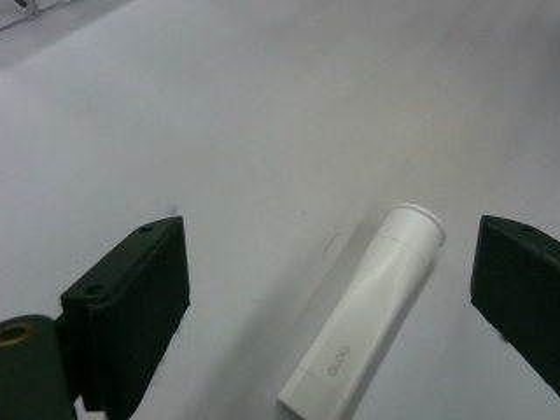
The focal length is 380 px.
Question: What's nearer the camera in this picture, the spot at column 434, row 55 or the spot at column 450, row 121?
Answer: The spot at column 450, row 121, I think.

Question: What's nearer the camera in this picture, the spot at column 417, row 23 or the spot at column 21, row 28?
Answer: The spot at column 21, row 28, I think.

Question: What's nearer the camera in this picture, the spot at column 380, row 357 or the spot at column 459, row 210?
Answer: The spot at column 380, row 357, I think.

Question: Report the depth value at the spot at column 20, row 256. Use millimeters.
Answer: Roughly 155 mm.

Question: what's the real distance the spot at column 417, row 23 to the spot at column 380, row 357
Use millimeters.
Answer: The distance is about 233 mm.

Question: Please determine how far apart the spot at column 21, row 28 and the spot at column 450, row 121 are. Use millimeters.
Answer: It comes to 253 mm.

